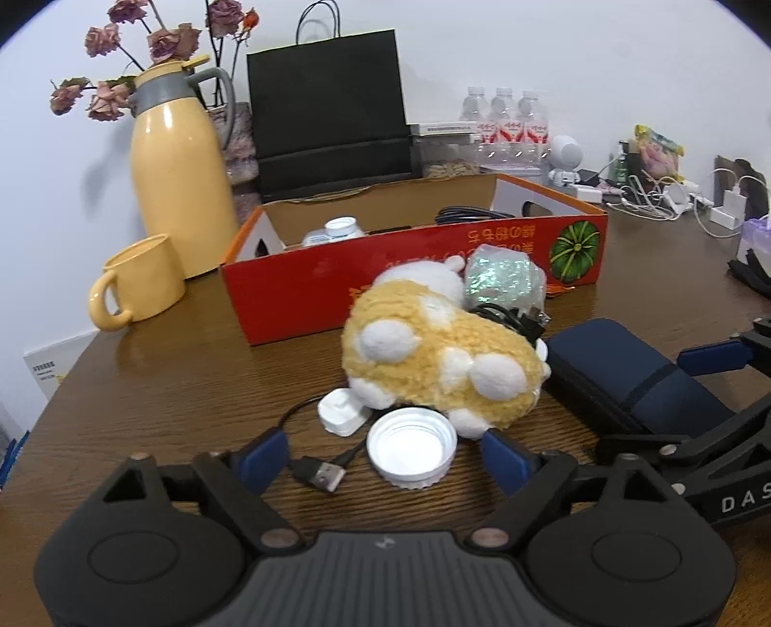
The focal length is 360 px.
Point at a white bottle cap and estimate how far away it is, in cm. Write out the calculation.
Pixel: (411, 454)
Edge pixels: (366, 437), (453, 457)
Span in the image = sqrt((453 - 366)^2 + (457 - 437)^2) = 89 px
Actual span: about 4.0 cm
Depth = focal length * actual span / span in the image = 360 * 4.0 / 89 = 16.2 cm
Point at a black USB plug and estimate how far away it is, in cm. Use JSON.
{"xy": [318, 475], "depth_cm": 15.1}
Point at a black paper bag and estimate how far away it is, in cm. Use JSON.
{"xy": [328, 111], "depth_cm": 48.2}
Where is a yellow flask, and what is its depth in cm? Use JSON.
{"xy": [179, 179], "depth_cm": 36.0}
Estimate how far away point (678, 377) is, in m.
0.14
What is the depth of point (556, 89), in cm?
56.8
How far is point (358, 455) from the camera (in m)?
0.17
